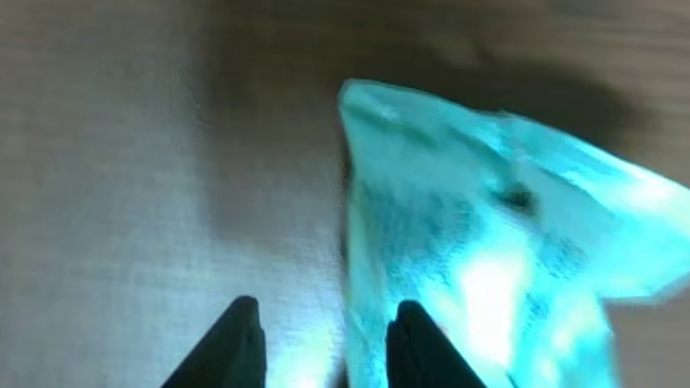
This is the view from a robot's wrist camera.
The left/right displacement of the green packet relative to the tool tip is 4.4 centimeters right.
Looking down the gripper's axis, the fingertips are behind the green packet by 3.8 centimeters.
